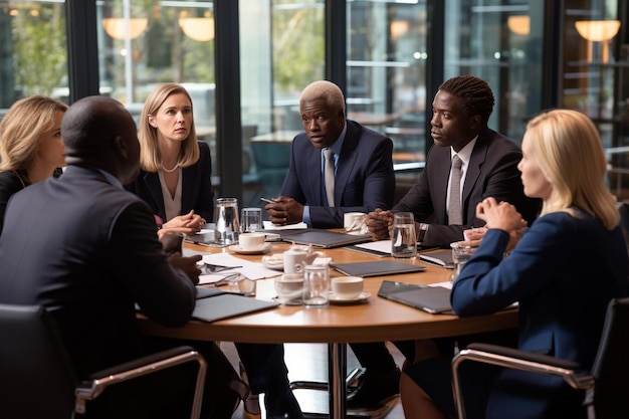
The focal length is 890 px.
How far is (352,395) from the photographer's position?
4.03 metres

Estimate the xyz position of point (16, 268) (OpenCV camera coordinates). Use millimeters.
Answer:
(-796, 158, 2385)

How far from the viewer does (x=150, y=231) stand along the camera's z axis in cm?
235

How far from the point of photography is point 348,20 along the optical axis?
23.5 feet

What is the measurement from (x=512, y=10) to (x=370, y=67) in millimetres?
1844

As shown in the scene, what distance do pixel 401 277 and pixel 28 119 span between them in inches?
61.0

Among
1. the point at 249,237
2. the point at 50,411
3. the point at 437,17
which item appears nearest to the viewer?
the point at 50,411

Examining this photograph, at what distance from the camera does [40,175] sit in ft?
11.2

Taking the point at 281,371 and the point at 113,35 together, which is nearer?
the point at 281,371

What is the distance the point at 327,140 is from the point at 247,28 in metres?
2.52

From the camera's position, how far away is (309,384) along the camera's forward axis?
4.24 metres

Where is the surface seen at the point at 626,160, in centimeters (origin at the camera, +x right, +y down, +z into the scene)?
(305, -48, 871)

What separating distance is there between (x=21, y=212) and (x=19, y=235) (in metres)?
0.08

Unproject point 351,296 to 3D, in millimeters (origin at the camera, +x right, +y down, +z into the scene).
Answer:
(106, 253, 2580)

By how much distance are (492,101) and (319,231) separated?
0.93 meters

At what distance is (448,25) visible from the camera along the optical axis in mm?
7961

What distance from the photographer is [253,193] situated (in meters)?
6.81

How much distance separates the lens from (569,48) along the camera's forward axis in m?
8.73

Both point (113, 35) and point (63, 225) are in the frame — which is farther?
point (113, 35)

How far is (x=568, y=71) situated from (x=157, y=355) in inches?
287

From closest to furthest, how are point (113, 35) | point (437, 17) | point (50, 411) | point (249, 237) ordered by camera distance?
1. point (50, 411)
2. point (249, 237)
3. point (113, 35)
4. point (437, 17)

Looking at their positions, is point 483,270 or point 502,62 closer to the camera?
point 483,270

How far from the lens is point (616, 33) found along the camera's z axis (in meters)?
8.68
